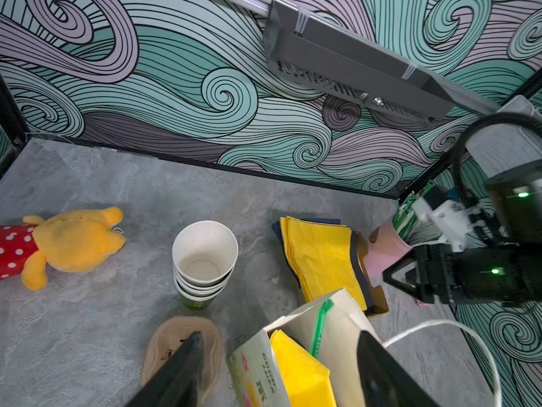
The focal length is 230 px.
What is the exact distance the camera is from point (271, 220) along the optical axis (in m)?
0.632

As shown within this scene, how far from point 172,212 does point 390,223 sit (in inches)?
20.87

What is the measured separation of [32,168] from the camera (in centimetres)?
50.6

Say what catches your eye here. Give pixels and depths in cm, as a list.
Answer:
- plush bear (66, 239): 37.7 cm

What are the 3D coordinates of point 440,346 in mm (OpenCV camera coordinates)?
(450, 354, 574)

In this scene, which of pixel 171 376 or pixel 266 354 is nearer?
pixel 171 376

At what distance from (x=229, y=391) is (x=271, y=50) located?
1.766 feet

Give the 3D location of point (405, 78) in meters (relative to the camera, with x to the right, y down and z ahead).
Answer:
(0.318, -0.274, 0.529)

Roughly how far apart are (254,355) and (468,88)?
31.43 inches

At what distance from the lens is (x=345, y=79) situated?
15.63 inches

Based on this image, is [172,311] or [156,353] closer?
[156,353]

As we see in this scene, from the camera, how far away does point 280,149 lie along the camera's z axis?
70.9 cm

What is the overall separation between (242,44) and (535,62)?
73.9cm

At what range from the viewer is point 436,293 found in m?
0.260

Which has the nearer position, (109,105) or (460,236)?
(460,236)

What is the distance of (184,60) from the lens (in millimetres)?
505

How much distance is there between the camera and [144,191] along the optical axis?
1.835 feet

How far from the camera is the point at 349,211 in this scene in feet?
2.494
